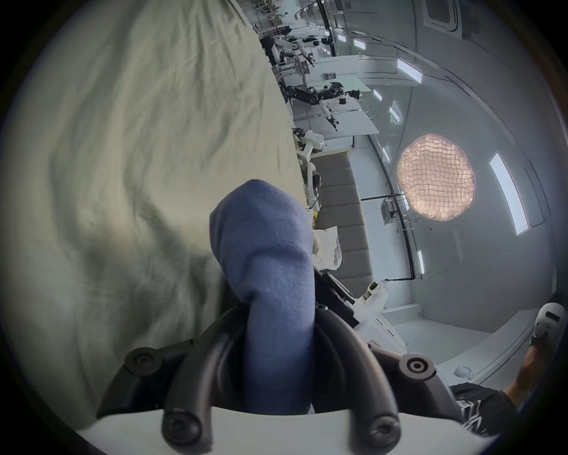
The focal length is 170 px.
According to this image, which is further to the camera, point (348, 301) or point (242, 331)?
point (348, 301)

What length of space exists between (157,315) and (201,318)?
4.7cm

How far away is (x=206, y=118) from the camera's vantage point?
6.09 inches

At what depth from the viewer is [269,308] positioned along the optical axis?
0.07 meters

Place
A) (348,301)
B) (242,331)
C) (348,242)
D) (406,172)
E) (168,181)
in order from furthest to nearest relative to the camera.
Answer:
(406,172) > (348,242) > (348,301) > (168,181) > (242,331)

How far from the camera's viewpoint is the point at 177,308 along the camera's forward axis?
10.3 centimetres

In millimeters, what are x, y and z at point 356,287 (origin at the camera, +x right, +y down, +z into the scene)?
(434, 358, 913)

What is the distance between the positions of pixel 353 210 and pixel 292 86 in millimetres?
2318

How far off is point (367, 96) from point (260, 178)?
8.25m

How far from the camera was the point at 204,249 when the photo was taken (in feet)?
0.48

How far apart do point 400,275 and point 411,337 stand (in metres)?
2.87

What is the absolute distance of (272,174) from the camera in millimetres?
384

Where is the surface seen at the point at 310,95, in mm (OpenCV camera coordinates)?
(399, -2054, 2047)

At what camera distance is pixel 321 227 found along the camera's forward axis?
42.77 inches

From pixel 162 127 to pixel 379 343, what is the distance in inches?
13.52

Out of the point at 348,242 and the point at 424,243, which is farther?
the point at 424,243

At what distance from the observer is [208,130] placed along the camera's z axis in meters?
0.16

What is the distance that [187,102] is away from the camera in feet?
0.40

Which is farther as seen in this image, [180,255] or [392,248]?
[392,248]

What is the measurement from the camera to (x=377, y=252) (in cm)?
598.9

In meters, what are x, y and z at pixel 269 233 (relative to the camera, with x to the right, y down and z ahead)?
(-0.008, 0.003, 0.085)

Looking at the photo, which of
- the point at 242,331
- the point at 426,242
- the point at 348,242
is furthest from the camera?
the point at 426,242

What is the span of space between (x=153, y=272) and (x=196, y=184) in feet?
0.30
